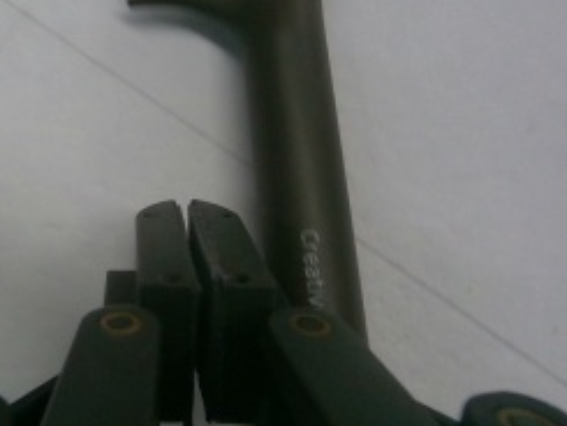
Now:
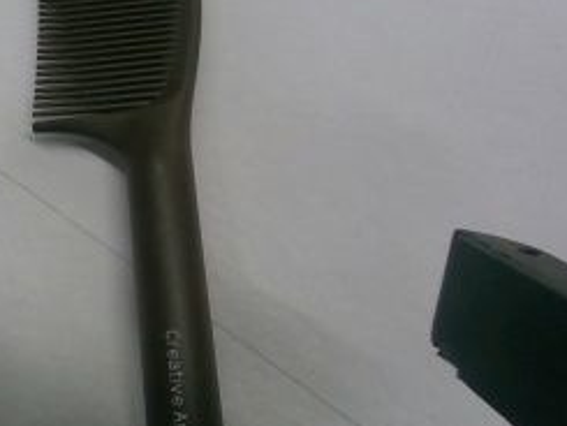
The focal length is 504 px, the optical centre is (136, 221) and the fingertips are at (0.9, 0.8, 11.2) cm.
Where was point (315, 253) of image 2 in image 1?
[475, 149]
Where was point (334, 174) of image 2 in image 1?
[502, 53]
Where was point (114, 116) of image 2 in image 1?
out of view
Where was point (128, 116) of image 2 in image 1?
out of view
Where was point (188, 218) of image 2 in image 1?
[320, 103]
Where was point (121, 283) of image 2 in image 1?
[234, 186]
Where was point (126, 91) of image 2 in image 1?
out of view
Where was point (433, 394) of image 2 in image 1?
out of view
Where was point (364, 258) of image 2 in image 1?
[539, 155]
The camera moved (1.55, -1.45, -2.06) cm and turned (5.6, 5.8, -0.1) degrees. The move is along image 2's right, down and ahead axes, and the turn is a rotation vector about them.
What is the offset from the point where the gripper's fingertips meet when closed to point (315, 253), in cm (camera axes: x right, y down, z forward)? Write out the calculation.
In image 1: (475, 149)
Lens distortion: small
With the camera's turn undone = (475, 149) rotated by (-5.6, -5.8, 0.1) degrees = (403, 202)
Disparity in x = 403 − 315 = 88 px
Pixels from centre = 403 − 136 = 267 px
Depth = (focal length × move right − pixels from centre × move ahead) / disparity = (504 × 1.55 − 267 × (-2.06)) / 88 = (781.2 − (-550.02)) / 88 = 1331.22 / 88 = 15.1 cm
Right of the camera = (x − centre x) × depth / focal length = (315 − 136) × 15.1 / 504 = 5.4 cm
Down from the camera = (y − centre y) × depth / focal length = (253 − 221) × 15.1 / 504 = 1.0 cm
From the fingertips = (right, down, depth) − fingertips = (5.4, 1.0, 15.1) − (0.9, 0.8, 11.2) = (4.5, 0.2, 3.9) cm
Between the fingers? no
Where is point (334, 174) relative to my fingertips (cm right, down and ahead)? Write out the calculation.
In image 1: (502, 53)
Lens distortion: small
With the camera's turn undone = (502, 53) rotated by (-5.6, -5.8, 0.1) degrees = (421, 115)
Disparity in x = 421 − 334 = 87 px
Pixels from centre = 421 − 136 = 285 px
Depth = (focal length × move right − pixels from centre × move ahead) / disparity = (504 × 1.55 − 285 × (-2.06)) / 87 = (781.2 − (-587.1)) / 87 = 1368.3 / 87 = 15.7 cm
Right of the camera = (x − centre x) × depth / focal length = (334 − 136) × 15.7 / 504 = 6.2 cm
Down from the camera = (y − centre y) × depth / focal length = (174 − 221) × 15.7 / 504 = -1.5 cm
From the fingertips = (right, down, depth) − fingertips = (6.2, -1.5, 15.7) − (0.9, 0.8, 11.2) = (5.3, -2.3, 4.5) cm
Between the fingers? no
